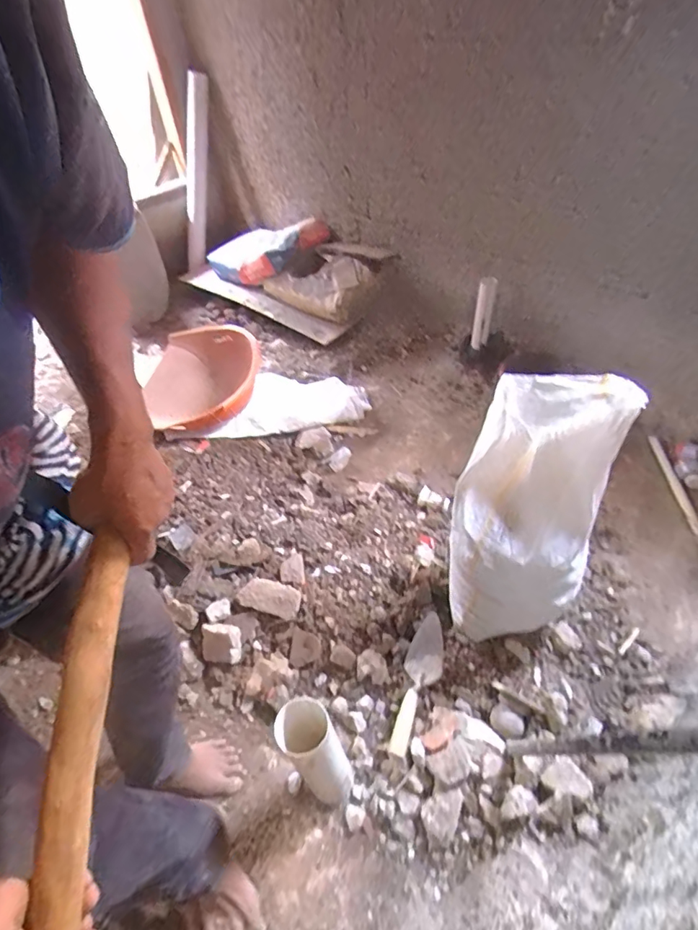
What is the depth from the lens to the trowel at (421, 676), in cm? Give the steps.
Edge pixels: (437, 614), (392, 756)
True span parallel to the image plane ~ 32.9 cm
Span in the image = sqrt((437 - 392)**2 + (756 - 614)**2) = 149 px
Focal length ~ 480 px
Distance from the camera = focal length * true span / span in the image = 480 * 32.9 / 149 = 106.0 cm
